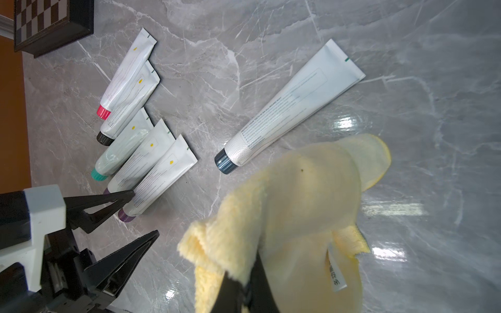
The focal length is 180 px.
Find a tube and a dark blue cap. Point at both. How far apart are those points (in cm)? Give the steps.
Tube: pixel (329, 73), depth ≈ 17.9 cm
Dark blue cap: pixel (225, 164), depth ≈ 21.7 cm
Difference in the image plane ≈ 14.2 cm
Depth difference = 21.7 - 17.9 = 3.8 cm
Total distance = sqrt(difference in the image plane^2 + depth difference^2) = sqrt(14.2^2 + 3.8^2) = 14.7 cm
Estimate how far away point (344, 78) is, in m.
0.17
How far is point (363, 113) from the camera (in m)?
0.17
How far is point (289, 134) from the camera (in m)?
0.20
